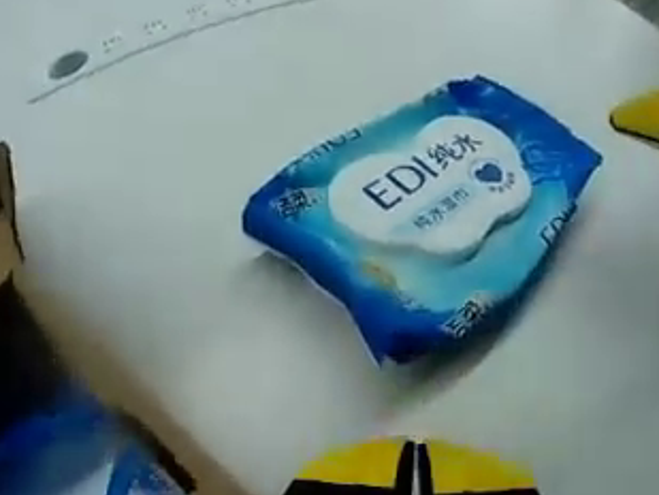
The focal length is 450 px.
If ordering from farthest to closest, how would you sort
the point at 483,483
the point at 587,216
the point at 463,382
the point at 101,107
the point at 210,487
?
the point at 101,107 → the point at 587,216 → the point at 463,382 → the point at 210,487 → the point at 483,483

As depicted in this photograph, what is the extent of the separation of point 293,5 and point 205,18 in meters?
0.083

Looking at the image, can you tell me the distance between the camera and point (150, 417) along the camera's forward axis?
18.2cm

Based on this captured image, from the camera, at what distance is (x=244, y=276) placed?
0.734ft

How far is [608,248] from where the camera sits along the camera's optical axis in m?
0.241

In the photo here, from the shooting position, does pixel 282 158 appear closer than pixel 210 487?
No

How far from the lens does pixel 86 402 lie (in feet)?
0.432

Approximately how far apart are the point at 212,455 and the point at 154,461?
5.2 centimetres

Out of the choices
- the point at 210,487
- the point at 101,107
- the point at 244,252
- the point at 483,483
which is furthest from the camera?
the point at 101,107

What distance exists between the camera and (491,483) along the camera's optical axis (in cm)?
8.2

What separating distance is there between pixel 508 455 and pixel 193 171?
229mm

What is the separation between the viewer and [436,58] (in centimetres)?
33.9

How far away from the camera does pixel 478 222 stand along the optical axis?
0.197 meters

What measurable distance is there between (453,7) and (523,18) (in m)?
0.082

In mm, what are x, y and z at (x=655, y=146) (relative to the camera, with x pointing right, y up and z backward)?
(149, 47, -164)

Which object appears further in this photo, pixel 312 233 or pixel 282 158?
pixel 282 158

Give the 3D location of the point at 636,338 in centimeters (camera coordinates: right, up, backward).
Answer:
(17.0, -5.4, -20.6)

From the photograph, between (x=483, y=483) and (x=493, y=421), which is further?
(x=493, y=421)

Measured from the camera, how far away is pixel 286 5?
1.249 feet

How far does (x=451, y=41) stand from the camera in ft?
1.172

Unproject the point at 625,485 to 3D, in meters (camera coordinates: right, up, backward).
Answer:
(0.137, -0.120, -0.162)

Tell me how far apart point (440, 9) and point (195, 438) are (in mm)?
419

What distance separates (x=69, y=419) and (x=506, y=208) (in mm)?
206
